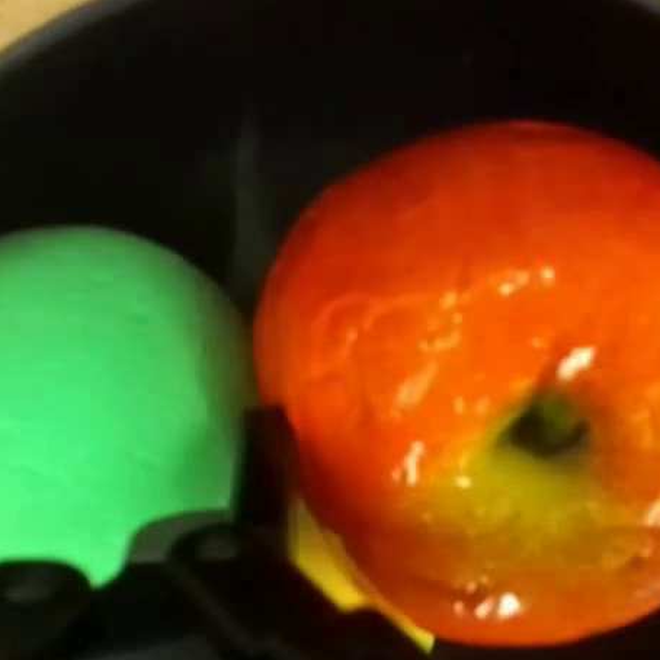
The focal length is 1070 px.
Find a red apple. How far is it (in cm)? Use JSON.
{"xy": [522, 282], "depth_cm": 13.6}
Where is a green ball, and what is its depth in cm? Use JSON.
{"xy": [58, 393], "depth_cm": 14.3}
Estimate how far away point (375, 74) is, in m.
0.18
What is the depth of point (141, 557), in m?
0.12
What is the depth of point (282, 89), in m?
0.17
